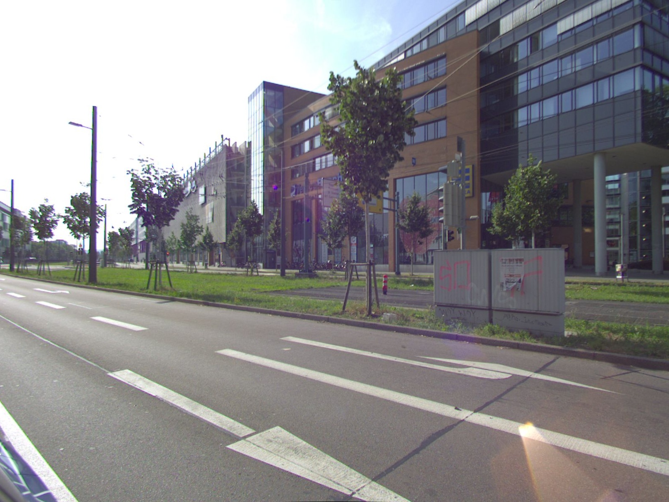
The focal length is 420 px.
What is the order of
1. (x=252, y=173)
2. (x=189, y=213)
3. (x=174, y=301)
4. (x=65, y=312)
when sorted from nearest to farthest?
(x=65, y=312), (x=174, y=301), (x=189, y=213), (x=252, y=173)

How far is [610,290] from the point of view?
60.2ft

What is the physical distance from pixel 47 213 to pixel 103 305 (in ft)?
86.7

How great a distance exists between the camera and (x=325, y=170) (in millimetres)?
57148

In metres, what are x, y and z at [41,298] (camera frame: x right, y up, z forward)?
(-11.60, -1.83, 16.64)

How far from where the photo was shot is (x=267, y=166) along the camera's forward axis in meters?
70.3

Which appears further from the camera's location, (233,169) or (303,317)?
(233,169)

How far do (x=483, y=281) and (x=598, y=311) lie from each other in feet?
22.0

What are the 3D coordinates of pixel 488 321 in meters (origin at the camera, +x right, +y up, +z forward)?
(2.85, -1.26, 7.66)

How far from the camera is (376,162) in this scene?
9221mm

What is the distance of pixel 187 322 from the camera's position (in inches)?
378

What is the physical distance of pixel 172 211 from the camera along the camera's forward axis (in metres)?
17.7

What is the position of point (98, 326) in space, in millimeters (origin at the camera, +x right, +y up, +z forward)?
(-5260, -1621, 9349)

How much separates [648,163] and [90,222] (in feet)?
146

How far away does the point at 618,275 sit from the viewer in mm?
28167

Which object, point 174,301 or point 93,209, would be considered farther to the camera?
point 93,209

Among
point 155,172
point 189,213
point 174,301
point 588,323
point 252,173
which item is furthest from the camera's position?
point 252,173

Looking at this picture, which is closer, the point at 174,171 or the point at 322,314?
the point at 322,314

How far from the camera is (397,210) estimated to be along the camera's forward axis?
128 ft

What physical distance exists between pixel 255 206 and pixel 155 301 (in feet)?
69.6

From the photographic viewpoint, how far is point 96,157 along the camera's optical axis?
76.4 ft

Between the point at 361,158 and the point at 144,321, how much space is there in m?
6.32

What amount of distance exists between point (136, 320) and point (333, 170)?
47425mm
